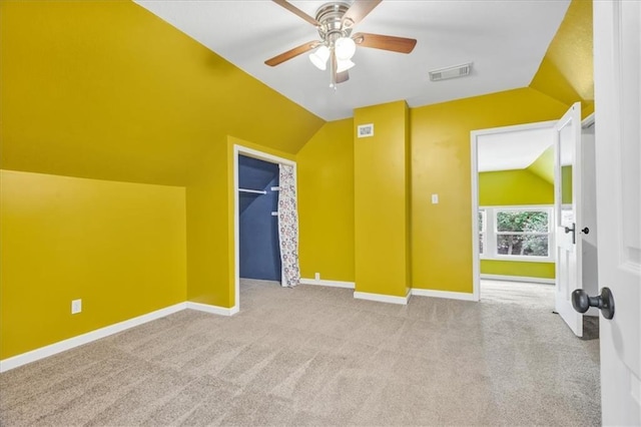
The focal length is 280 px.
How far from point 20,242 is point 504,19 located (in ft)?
13.6

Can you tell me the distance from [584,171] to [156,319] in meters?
5.05

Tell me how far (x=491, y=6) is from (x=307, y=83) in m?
1.76

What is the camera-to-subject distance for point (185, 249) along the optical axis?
3.62 meters

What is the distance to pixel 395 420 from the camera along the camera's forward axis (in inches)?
63.0

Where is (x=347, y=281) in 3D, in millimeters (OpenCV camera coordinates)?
(406, 1034, 4355)

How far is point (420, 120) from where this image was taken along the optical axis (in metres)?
3.89

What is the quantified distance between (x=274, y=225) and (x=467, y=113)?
3.31m

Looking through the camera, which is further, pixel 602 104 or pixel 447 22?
pixel 447 22

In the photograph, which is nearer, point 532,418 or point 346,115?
point 532,418

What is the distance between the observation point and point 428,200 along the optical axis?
384 centimetres

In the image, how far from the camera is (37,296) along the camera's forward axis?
2361 mm

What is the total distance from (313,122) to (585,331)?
13.0ft

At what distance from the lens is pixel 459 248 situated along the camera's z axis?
12.0 ft

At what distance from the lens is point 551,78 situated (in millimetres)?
2883

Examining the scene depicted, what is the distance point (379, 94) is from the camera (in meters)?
3.46

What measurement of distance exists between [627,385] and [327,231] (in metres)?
3.95

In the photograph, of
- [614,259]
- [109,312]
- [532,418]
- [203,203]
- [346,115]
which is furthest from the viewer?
[346,115]

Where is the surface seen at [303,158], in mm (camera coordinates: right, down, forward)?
(-269, -890, 4645)

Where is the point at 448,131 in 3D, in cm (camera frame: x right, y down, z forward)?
(168, -107, 374)

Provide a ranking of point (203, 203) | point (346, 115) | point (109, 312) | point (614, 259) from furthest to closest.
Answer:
point (346, 115), point (203, 203), point (109, 312), point (614, 259)

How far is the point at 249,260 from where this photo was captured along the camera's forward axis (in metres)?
5.15

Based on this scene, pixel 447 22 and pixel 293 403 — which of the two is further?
pixel 447 22
